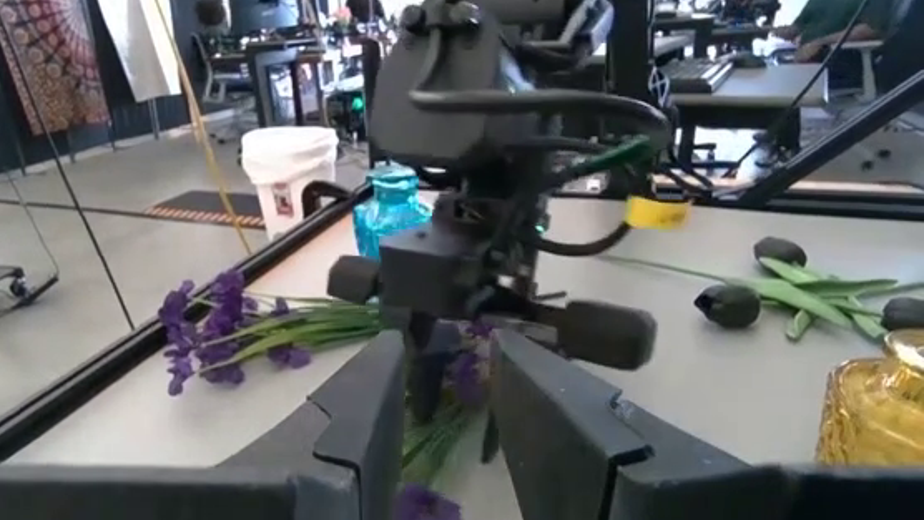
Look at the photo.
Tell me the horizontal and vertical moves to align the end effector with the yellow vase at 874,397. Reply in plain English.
0.201 m to the right and 0.079 m down, roughly.
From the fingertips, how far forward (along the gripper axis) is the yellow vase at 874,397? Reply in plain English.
Around 0.106 m forward.
